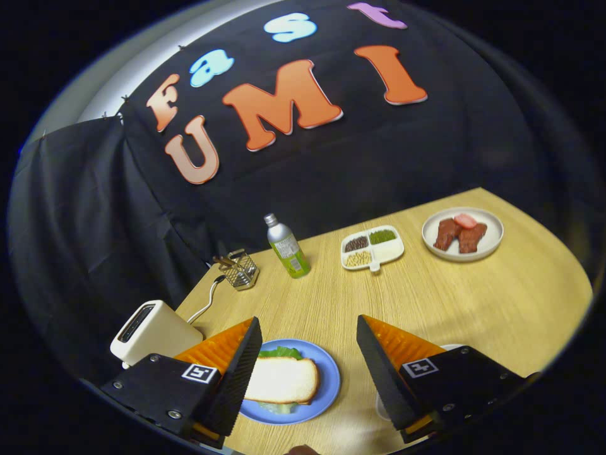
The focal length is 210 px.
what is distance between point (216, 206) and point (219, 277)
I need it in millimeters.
Just about 401 mm.

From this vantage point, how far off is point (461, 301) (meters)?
Somewhere near 0.254 m.

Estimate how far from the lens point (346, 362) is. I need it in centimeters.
About 25.1 cm from the camera.

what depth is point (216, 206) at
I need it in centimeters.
It's 92.2 cm away.

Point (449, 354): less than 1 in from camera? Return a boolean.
False

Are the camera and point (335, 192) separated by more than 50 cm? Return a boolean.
True

